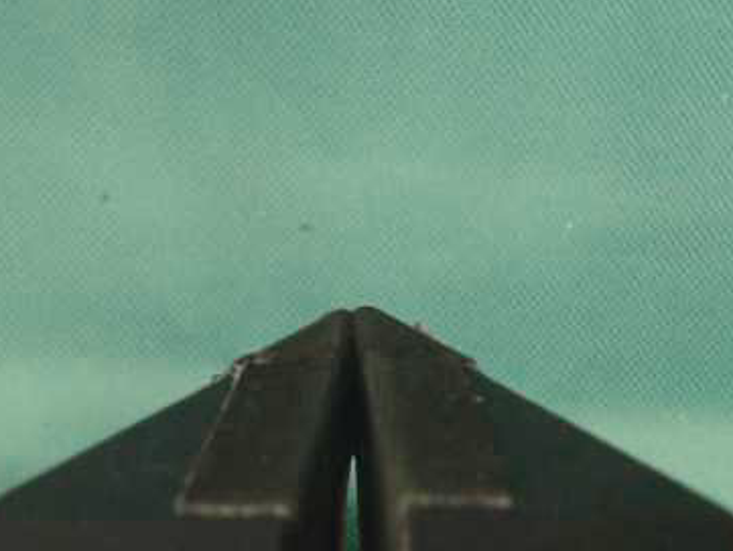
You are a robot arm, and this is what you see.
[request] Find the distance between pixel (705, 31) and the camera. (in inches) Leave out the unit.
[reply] 10.5
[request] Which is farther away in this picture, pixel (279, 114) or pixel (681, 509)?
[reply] pixel (279, 114)
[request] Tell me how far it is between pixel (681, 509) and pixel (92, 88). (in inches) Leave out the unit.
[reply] 7.6
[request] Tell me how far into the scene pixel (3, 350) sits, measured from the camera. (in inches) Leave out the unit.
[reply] 10.7
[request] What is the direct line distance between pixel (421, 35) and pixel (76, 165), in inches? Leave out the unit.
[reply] 2.9
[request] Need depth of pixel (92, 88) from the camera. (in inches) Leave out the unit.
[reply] 10.2
